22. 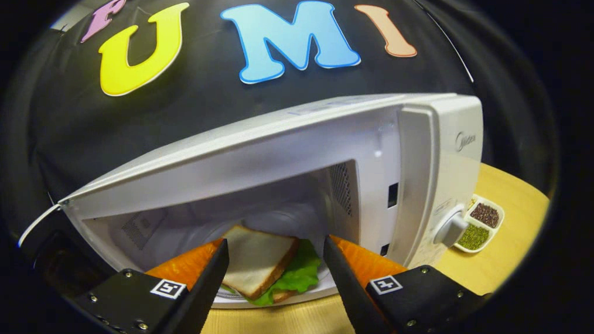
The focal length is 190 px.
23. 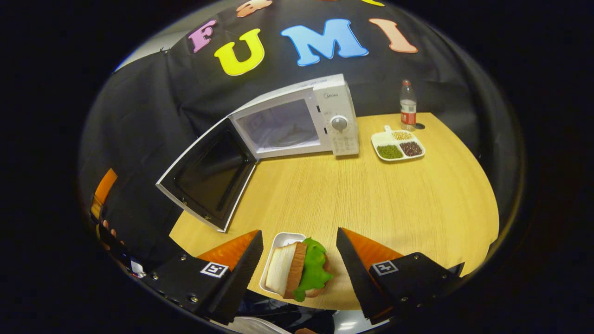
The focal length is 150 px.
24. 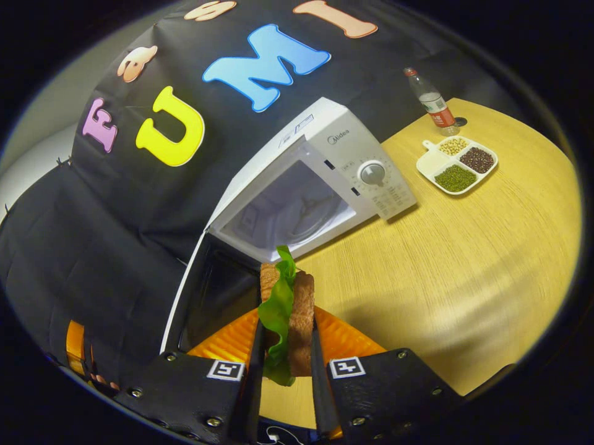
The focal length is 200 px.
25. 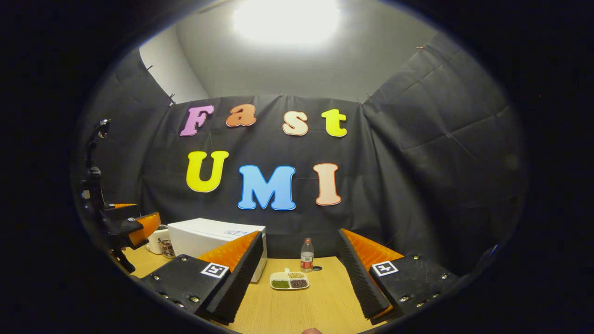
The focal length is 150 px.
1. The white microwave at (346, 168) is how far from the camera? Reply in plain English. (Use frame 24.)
The distance from the camera to the white microwave at (346, 168) is 29.1cm.
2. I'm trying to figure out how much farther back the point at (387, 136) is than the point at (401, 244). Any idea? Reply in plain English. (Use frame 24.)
Depth-wise, the point at (387, 136) exceeds the point at (401, 244) by 23.9cm.
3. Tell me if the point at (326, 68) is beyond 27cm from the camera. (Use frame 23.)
Yes
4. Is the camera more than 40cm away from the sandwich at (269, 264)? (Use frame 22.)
No
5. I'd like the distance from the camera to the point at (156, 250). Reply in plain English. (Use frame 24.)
The z-distance from the camera to the point at (156, 250) is 93.5cm.
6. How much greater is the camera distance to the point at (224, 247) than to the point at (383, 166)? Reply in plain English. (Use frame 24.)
Behind the point at (383, 166), at a greater camera distance, sits the point at (224, 247), by 15.0cm.
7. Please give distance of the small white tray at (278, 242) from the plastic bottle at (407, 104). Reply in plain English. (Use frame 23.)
A string stretched from the small white tray at (278, 242) to the plastic bottle at (407, 104) would measure 59.9cm.
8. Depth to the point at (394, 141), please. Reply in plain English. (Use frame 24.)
The point at (394, 141) is at a depth of 52.9cm.
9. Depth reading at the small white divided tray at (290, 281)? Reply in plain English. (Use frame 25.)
The scene depth at the small white divided tray at (290, 281) is 46.1cm.
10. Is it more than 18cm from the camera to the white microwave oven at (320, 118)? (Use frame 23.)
Yes
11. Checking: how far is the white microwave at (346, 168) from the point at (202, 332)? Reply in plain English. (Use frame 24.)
Straight-line distance, the white microwave at (346, 168) to the point at (202, 332): 38.1cm.
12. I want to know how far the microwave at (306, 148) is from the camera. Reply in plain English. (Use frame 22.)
Looking through the camera, the microwave at (306, 148) is about 9.9cm away.
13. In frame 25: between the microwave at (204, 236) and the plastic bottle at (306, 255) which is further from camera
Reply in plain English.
Of the microwave at (204, 236) and the plastic bottle at (306, 255), the one with the larger depth is the plastic bottle.
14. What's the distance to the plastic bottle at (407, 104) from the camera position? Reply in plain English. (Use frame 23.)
The scene depth at the plastic bottle at (407, 104) is 36.2cm.
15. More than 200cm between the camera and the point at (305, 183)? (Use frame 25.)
No
